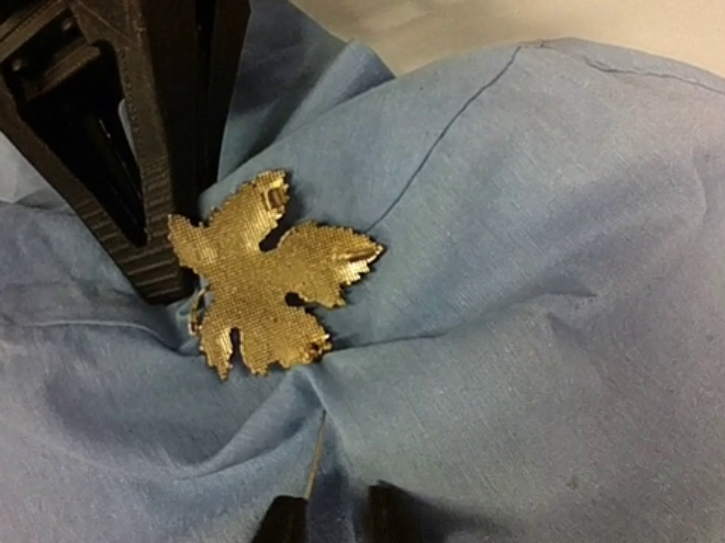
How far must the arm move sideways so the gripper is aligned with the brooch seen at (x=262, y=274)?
left 1.5 cm
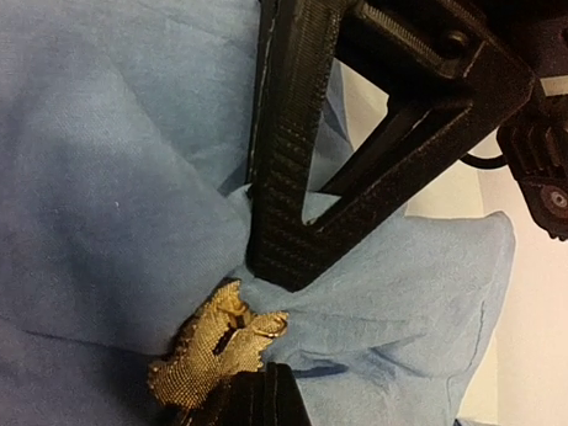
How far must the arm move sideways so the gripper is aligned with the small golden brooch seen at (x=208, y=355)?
left 1.0 cm
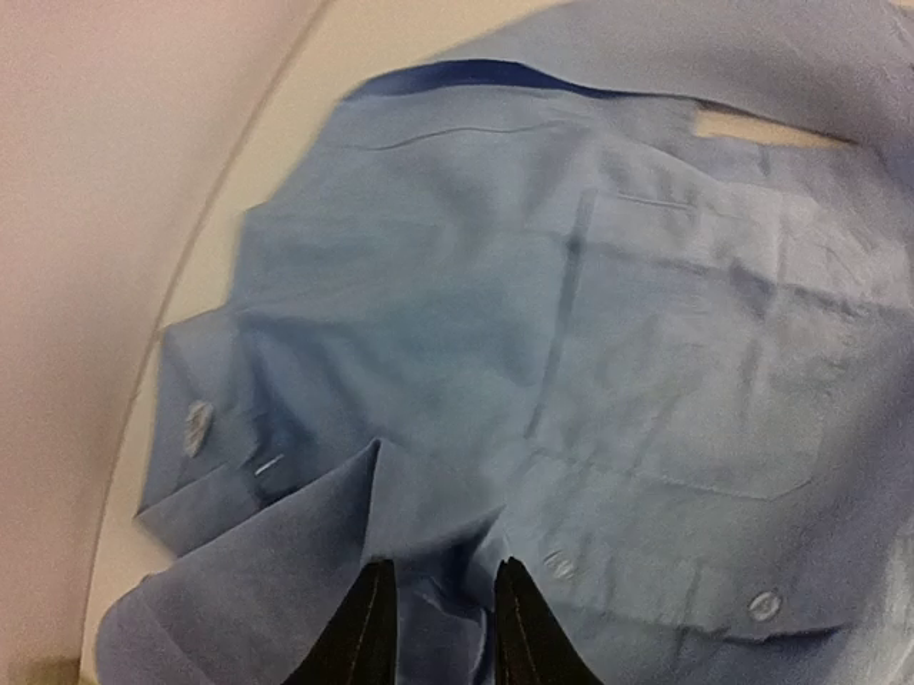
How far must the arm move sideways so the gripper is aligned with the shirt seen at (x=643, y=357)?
right 8.4 cm
